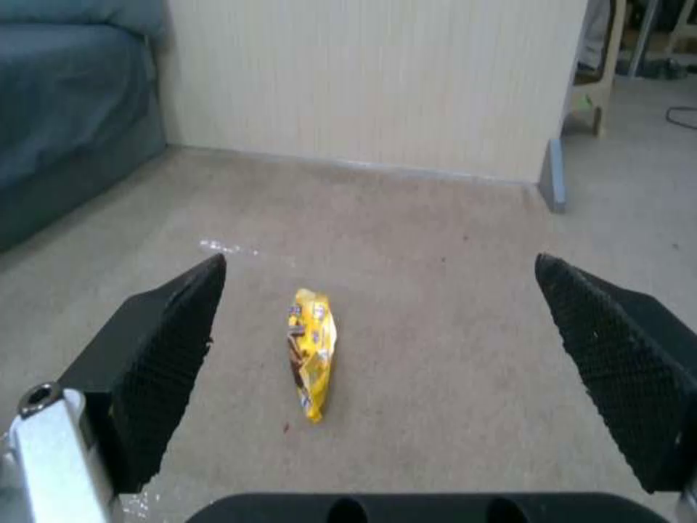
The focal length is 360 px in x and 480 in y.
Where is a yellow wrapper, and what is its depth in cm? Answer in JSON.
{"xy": [311, 322], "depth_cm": 58.8}
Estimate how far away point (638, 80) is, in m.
2.111
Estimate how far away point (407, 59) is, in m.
0.959
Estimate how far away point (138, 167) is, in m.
1.112
